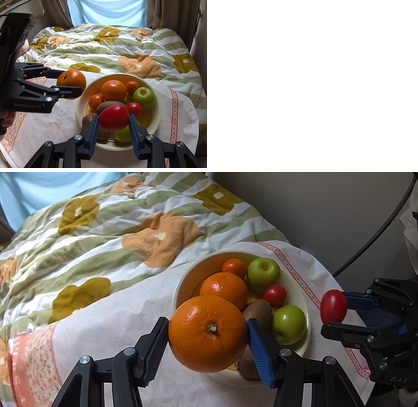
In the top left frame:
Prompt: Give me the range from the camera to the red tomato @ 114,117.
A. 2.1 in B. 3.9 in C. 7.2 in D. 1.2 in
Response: B.

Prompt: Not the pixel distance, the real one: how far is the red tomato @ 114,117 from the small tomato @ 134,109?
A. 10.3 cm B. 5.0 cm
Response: A.

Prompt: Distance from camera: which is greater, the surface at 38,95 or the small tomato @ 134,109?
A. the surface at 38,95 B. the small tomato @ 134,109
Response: B.

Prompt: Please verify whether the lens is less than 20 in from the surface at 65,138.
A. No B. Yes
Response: B.

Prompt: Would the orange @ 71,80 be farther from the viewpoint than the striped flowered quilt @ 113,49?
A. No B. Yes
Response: A.

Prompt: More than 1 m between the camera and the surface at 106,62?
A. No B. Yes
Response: A.

